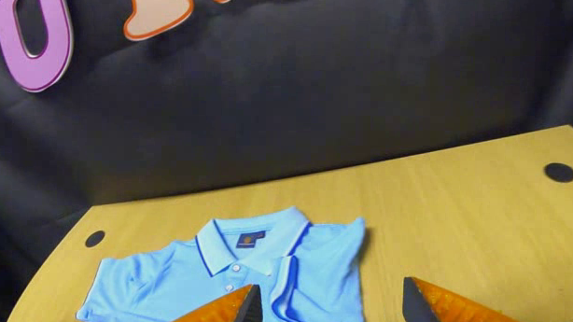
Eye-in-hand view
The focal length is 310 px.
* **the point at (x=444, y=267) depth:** 26.9 centimeters.
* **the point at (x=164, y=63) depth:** 43.5 centimeters.
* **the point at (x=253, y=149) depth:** 50.8 centimeters.
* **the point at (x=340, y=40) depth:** 39.7 centimeters.
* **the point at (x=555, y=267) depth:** 19.9 centimeters.
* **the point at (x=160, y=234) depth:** 47.9 centimeters.
